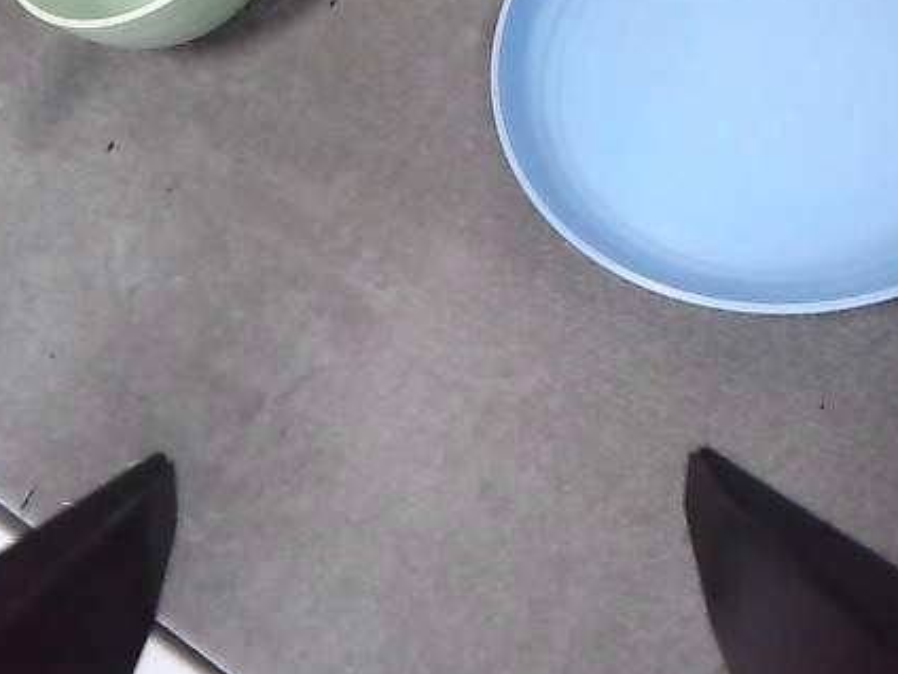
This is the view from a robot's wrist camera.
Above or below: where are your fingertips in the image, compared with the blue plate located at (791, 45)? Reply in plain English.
In the image, the fingertips are below the blue plate located at (791, 45).
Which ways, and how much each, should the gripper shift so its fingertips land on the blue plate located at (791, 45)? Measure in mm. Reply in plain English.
131 millimetres to the right, 17 millimetres up and 247 millimetres forward, gripper frame.
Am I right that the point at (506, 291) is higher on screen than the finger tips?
Yes.
